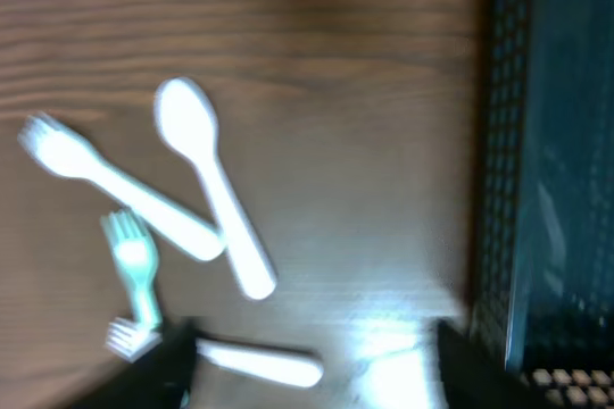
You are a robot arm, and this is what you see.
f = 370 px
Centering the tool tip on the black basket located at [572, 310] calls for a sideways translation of 17.8 cm right.
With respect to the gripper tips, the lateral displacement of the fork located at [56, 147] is 17.5 cm left.
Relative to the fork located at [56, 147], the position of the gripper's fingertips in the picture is lower.
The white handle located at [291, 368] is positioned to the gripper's left.
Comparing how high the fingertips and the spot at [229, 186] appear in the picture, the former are lower.
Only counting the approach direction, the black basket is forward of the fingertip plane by 12.2 cm.
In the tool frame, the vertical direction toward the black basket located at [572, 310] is down.
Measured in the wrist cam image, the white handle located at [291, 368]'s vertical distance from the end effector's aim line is 15.6 cm down.
